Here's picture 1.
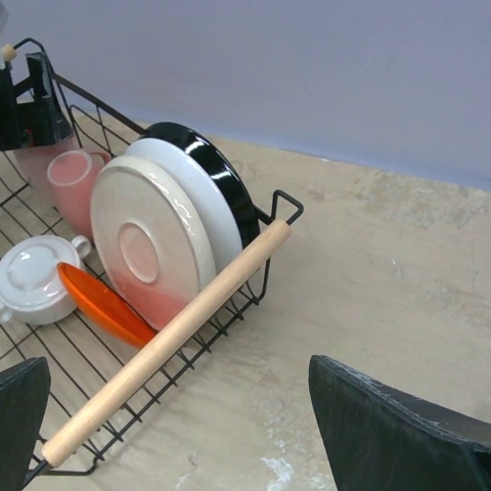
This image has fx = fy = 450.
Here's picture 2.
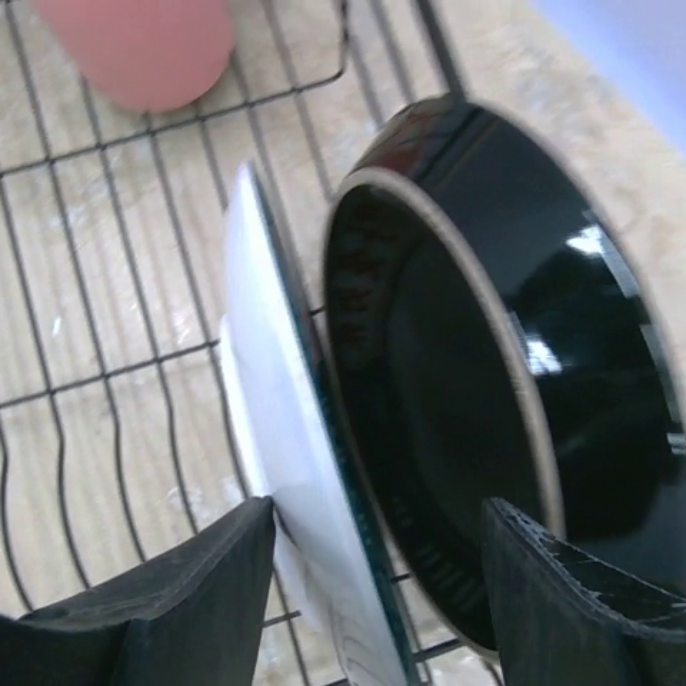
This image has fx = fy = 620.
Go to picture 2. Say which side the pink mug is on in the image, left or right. left
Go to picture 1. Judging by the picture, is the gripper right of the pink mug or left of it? right
